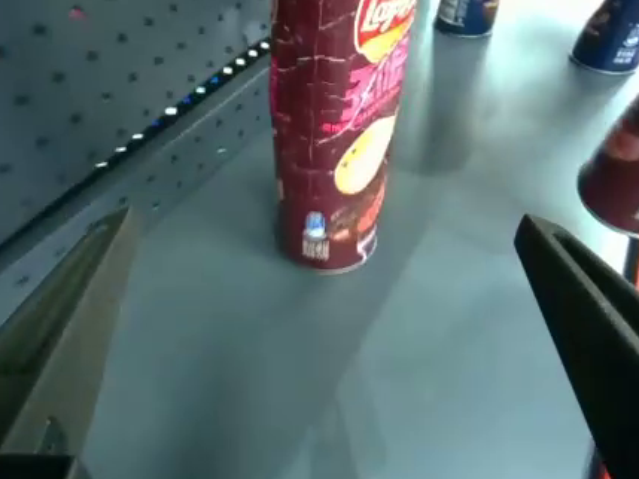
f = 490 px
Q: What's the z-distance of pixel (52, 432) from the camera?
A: Roughly 3.0 in.
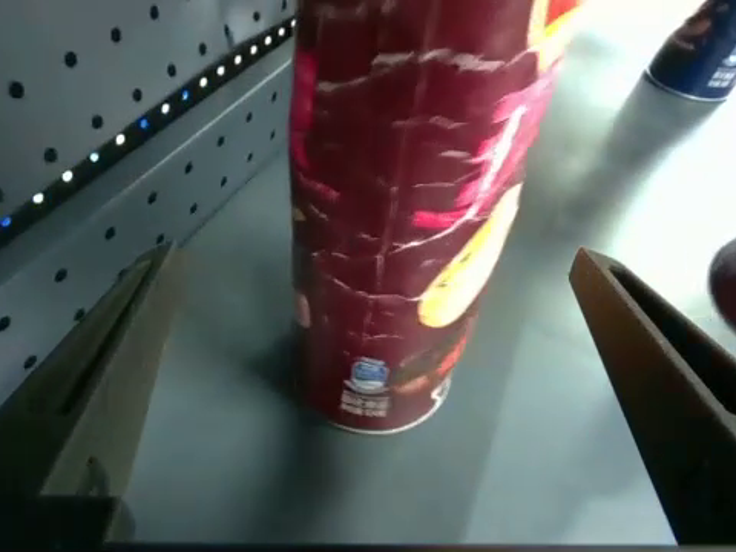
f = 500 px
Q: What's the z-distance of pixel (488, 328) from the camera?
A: Roughly 9.5 in.
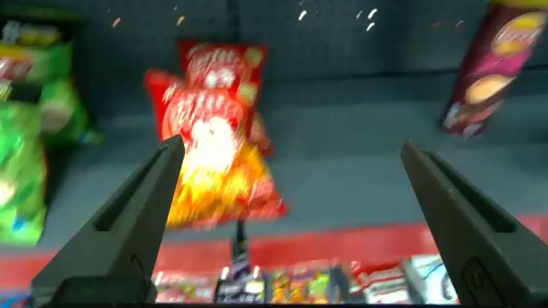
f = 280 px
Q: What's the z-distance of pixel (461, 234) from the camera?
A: Roughly 3.3 in.
